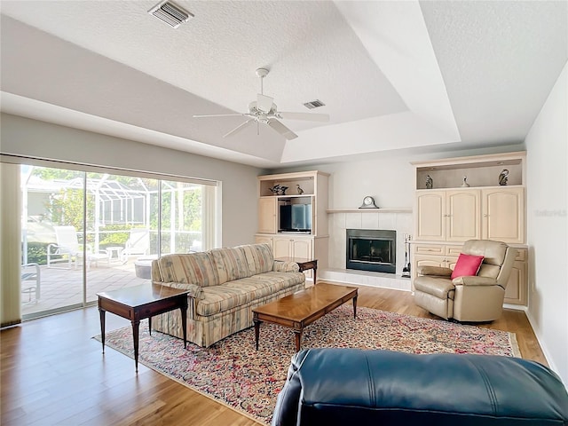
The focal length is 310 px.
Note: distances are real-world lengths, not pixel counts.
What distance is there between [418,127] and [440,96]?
1780mm

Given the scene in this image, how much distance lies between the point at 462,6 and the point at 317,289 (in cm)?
312

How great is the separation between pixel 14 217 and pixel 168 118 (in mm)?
2230

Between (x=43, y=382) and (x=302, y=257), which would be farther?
(x=302, y=257)

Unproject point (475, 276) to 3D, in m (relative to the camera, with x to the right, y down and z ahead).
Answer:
(2.45, 0.81, 3.93)

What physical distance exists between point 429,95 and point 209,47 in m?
2.23

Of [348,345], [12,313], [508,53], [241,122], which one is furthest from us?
[241,122]

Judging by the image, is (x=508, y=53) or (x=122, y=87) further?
(x=122, y=87)

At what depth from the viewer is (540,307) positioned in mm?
3301

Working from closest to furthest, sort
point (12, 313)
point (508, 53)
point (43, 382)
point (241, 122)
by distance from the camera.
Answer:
point (508, 53)
point (43, 382)
point (12, 313)
point (241, 122)

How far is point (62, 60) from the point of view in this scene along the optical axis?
2.86 m

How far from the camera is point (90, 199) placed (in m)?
4.52

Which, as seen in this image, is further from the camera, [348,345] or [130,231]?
[130,231]

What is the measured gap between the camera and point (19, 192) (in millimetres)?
3807

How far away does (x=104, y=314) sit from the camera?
299cm

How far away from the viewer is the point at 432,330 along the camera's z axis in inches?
141

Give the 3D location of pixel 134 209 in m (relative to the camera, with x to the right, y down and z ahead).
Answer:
(-2.49, -0.07, 5.10)

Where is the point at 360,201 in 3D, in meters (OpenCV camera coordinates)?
(1.59, -0.25, 6.35)

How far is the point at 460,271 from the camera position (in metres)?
4.17

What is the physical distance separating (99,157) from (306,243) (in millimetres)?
3956

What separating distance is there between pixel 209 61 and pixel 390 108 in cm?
269

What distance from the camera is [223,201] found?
6344mm

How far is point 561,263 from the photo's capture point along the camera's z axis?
2.43m
